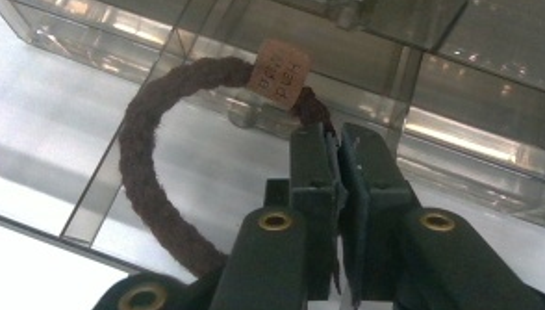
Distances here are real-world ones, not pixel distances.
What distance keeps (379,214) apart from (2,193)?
0.142 m

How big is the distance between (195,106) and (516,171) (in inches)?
5.22

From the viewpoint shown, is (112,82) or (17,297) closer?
(17,297)

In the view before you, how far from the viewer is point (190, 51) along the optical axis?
175 millimetres

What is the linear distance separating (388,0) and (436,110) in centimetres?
9.8

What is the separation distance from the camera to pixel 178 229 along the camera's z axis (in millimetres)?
86

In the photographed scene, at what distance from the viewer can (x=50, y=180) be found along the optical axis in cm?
15.5

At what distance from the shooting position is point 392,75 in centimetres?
17.7

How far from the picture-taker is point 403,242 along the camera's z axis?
2.79 inches

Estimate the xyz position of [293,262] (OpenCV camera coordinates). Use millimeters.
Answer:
(3, 16, 62)

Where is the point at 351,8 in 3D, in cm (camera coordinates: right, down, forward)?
(1.7, -3.1, 8.4)

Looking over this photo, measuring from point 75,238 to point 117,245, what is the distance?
1.5cm

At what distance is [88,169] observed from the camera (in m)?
0.157

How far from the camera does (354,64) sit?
179mm

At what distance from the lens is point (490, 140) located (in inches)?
6.33

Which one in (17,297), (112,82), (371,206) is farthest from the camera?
(112,82)

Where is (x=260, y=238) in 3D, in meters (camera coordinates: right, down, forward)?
(-0.002, 0.014, 0.068)

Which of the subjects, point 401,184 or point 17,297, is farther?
point 17,297

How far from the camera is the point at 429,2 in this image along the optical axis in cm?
8.5

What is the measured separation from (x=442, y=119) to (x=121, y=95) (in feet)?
0.442

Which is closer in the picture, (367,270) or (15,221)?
(367,270)

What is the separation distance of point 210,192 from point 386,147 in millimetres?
83

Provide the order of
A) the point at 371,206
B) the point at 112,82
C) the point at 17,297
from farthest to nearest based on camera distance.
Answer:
the point at 112,82 > the point at 17,297 > the point at 371,206
